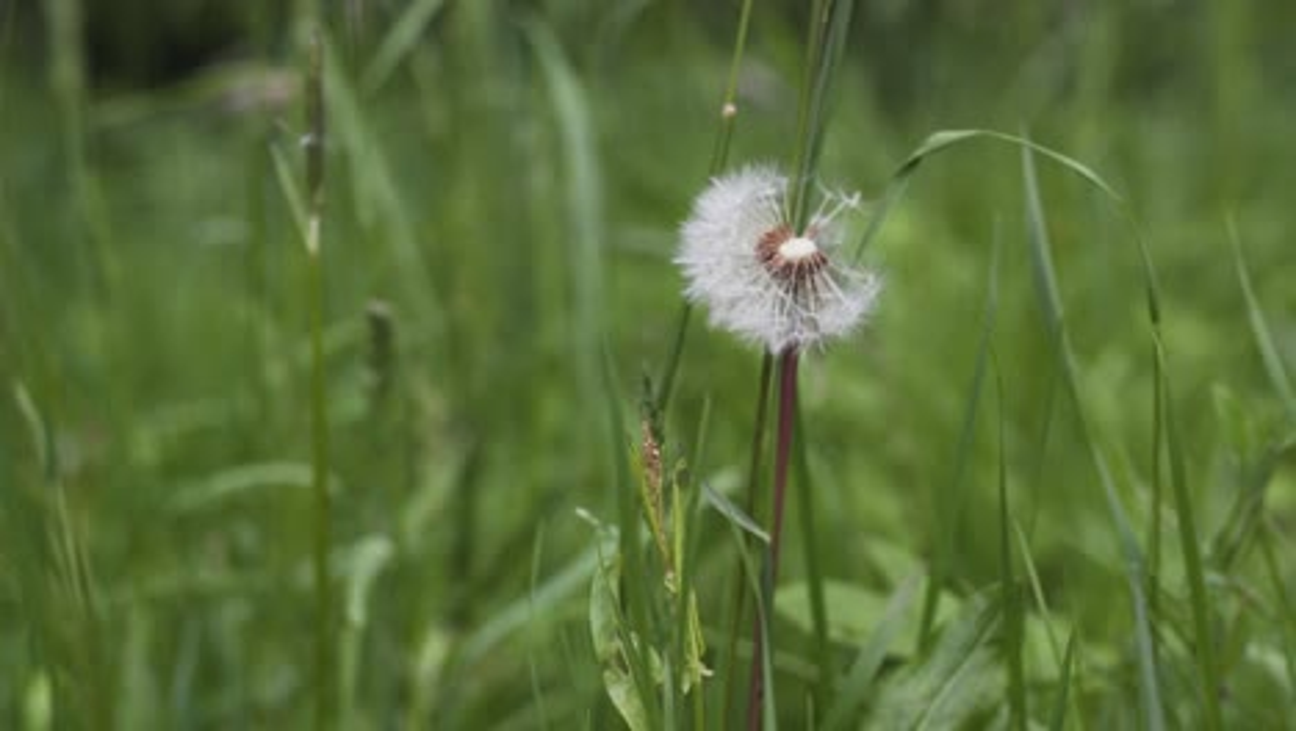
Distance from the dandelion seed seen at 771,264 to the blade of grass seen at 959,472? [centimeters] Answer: approx. 9.1 centimeters
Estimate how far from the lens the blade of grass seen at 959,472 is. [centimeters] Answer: approx. 53.6 centimeters
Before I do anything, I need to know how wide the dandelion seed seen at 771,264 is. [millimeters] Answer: approx. 41 millimeters
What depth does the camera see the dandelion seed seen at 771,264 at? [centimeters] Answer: approx. 47.3 centimeters
